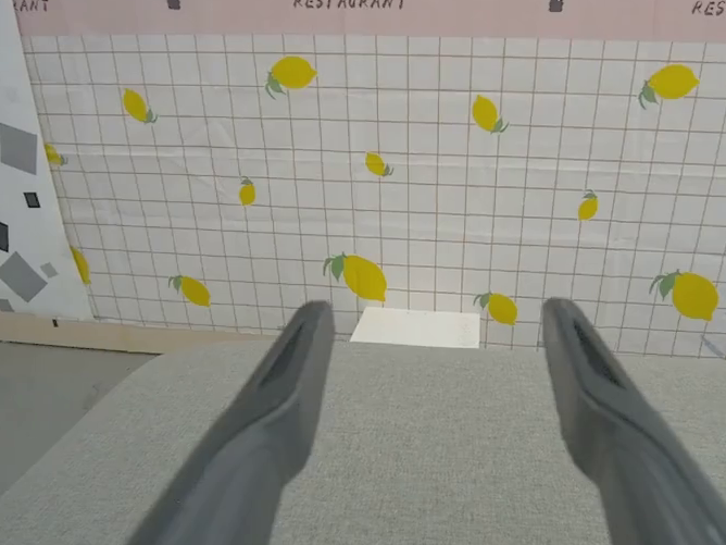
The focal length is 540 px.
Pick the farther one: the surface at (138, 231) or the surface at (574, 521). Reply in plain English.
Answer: Of the surface at (138, 231) and the surface at (574, 521), the camera is farther from the surface at (138, 231).
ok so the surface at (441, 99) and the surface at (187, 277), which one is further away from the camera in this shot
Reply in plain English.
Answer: When the surface at (441, 99) and the surface at (187, 277) are compared by camera distance, the farther is the surface at (187, 277).
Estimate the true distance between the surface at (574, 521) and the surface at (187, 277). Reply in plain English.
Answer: In the real scene, the surface at (574, 521) and the surface at (187, 277) are separated by 935 millimetres, point to point.
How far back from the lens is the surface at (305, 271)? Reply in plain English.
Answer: Seen from the camera, the surface at (305, 271) lies at a depth of 1028 millimetres.
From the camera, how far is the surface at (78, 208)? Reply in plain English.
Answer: The depth of the surface at (78, 208) is 1067 millimetres.
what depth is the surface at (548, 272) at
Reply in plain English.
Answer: From the viewpoint of this photo, the surface at (548, 272) is 931 millimetres away.
